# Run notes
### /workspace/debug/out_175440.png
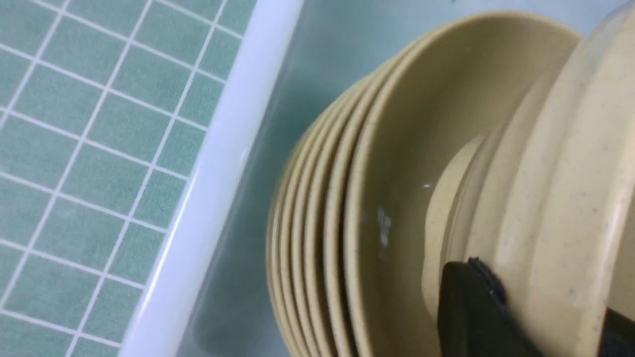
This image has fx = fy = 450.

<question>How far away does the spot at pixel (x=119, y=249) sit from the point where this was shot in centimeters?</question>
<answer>30.7 centimetres</answer>
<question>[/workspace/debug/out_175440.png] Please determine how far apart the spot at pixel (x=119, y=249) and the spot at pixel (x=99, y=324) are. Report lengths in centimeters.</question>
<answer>5.0 centimetres</answer>
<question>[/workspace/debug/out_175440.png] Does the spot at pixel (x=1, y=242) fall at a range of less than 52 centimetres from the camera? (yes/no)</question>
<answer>yes</answer>
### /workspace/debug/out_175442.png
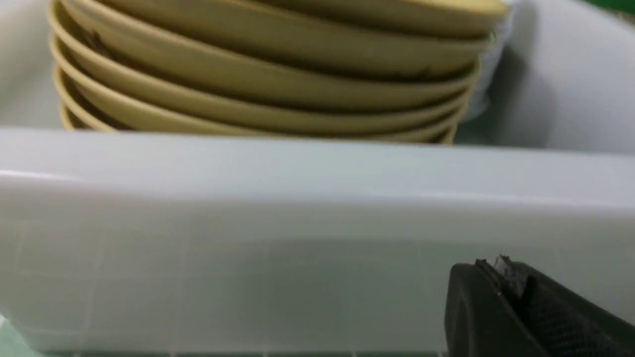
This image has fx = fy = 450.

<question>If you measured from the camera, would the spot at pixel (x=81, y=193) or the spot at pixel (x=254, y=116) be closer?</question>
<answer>the spot at pixel (x=81, y=193)</answer>
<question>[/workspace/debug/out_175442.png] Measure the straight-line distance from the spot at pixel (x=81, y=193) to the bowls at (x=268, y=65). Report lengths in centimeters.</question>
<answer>6.5 centimetres</answer>
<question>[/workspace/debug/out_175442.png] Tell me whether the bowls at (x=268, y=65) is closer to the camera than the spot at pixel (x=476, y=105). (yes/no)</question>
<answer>yes</answer>
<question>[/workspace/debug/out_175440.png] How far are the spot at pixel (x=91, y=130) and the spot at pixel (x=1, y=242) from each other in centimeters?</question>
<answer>9.1 centimetres</answer>
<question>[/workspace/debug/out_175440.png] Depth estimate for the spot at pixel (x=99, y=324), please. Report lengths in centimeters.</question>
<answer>29.8 centimetres</answer>
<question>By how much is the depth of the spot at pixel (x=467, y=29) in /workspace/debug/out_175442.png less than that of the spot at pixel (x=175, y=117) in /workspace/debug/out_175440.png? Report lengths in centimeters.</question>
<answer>16.5 centimetres</answer>
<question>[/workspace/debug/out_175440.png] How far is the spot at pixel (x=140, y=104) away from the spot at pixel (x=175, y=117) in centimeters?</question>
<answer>2.5 centimetres</answer>
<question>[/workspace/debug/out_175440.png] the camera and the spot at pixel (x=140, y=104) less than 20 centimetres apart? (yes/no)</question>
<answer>no</answer>
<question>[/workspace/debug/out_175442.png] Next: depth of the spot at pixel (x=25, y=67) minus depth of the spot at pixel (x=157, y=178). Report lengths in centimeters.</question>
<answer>12.8 centimetres</answer>
